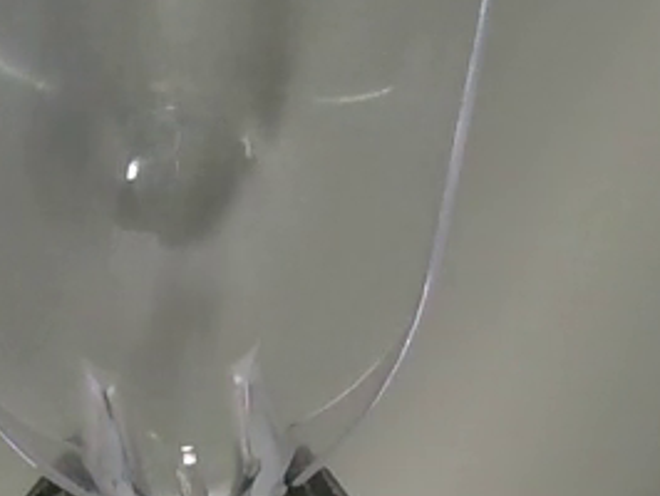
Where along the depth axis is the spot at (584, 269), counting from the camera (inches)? It's about 7.9 in away.
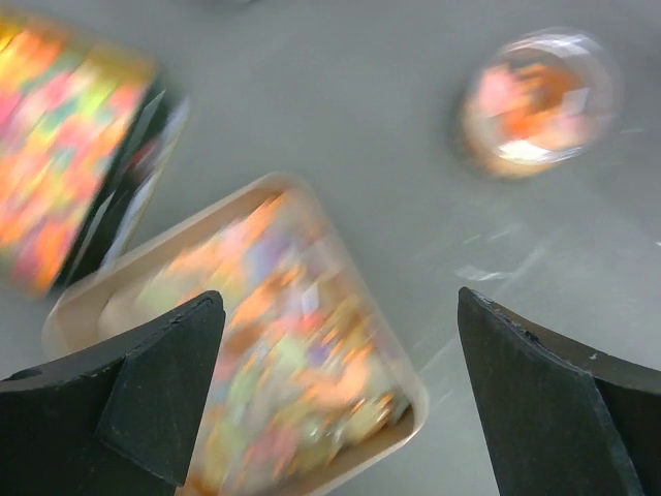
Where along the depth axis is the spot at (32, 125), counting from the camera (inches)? It's about 12.5 in away.
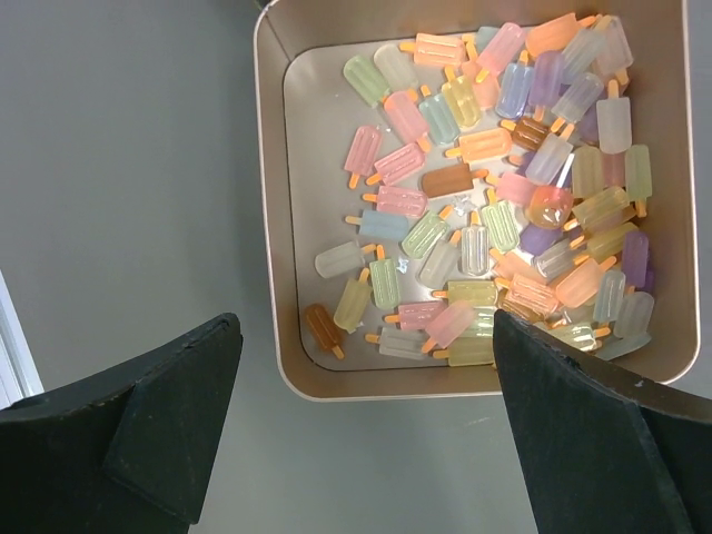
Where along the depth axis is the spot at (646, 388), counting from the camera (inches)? It's about 3.3 in away.
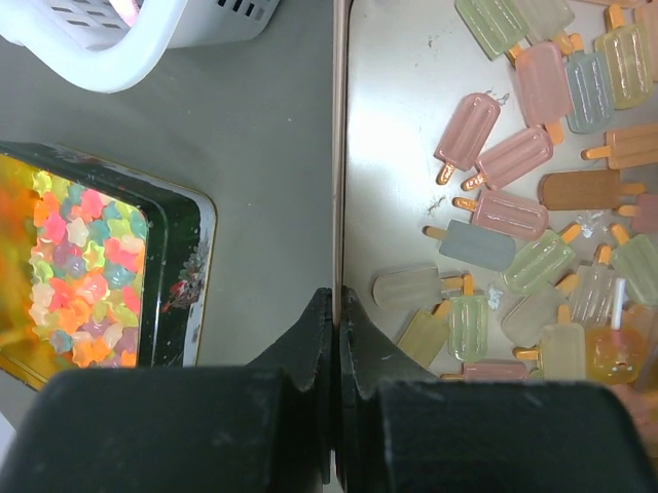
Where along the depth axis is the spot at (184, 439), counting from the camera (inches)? It's about 1.2 in away.
